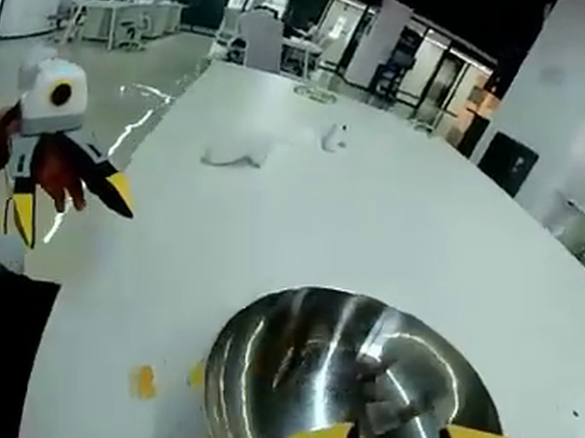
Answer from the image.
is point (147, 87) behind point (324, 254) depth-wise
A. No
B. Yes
B.
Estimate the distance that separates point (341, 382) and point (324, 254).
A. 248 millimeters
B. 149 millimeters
A.
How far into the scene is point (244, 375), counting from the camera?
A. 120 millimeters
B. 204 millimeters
B.
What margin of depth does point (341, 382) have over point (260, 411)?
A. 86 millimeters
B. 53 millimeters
B.
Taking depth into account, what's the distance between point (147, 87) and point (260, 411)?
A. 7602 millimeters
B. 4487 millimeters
B.
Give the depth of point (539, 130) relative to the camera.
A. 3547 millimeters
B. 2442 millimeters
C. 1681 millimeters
B.
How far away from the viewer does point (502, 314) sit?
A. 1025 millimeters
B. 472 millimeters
B.
